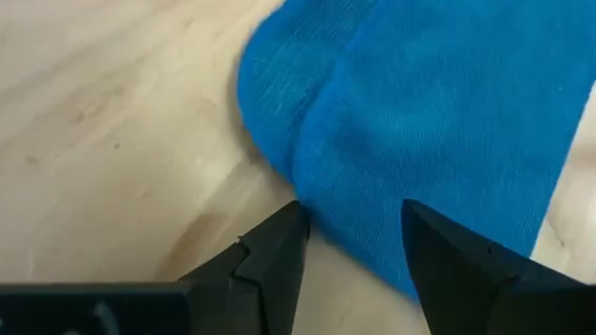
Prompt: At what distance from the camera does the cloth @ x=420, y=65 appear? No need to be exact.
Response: ~128 mm

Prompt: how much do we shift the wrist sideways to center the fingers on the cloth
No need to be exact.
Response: 27 mm right

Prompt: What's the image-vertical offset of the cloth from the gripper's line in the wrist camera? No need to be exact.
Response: 43 mm up

